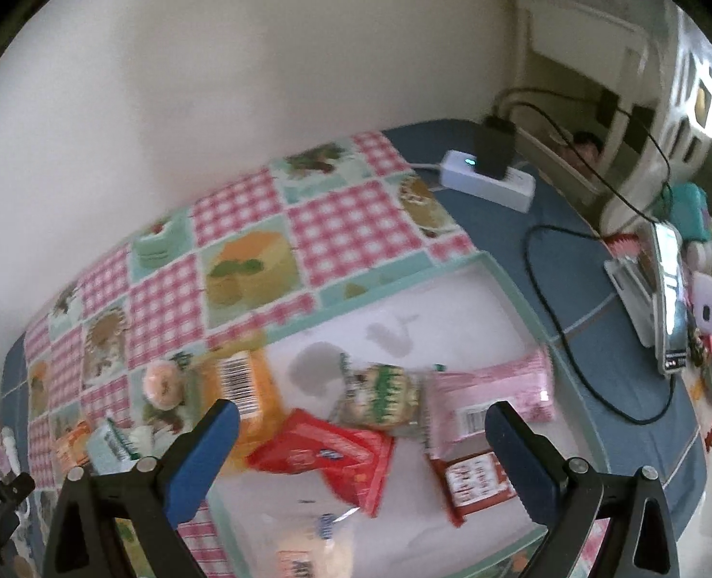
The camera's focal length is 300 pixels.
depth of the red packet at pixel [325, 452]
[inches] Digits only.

6.1

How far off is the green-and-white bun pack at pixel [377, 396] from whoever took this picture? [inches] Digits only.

8.0

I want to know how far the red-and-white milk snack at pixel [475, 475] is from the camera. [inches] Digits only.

6.2

